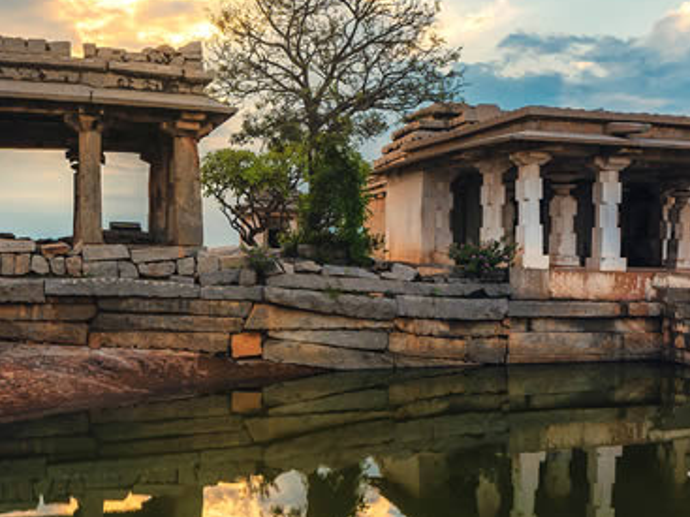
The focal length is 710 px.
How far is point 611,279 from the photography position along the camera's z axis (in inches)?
580

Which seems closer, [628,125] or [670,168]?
[628,125]

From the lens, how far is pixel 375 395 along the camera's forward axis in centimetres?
1094

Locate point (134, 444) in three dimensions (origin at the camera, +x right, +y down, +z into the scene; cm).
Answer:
(-237, 209, 767)

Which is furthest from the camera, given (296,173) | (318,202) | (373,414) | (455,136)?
(296,173)

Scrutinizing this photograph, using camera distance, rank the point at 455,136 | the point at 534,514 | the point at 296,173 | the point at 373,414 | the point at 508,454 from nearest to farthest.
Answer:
the point at 534,514, the point at 508,454, the point at 373,414, the point at 455,136, the point at 296,173

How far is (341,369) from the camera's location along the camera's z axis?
41.1 feet

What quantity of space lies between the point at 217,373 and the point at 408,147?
9826 millimetres

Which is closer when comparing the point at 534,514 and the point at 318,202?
the point at 534,514

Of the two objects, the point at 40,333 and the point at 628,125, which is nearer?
the point at 40,333

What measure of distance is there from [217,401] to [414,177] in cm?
1085

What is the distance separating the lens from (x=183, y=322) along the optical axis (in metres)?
11.9

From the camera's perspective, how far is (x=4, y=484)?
617 centimetres

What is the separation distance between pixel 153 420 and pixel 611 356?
31.9 feet

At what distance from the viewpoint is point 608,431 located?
9215 mm

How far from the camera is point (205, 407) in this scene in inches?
381

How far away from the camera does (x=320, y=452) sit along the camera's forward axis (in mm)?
7890

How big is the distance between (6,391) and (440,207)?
1270 centimetres

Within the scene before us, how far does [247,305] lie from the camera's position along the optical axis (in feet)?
40.1

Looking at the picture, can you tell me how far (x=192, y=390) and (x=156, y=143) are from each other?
737cm

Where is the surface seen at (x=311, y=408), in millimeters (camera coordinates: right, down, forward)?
(-511, 2148, 9917)

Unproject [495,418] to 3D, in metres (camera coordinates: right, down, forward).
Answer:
(2.04, 2.23, 9.85)

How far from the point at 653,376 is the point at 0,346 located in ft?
36.9
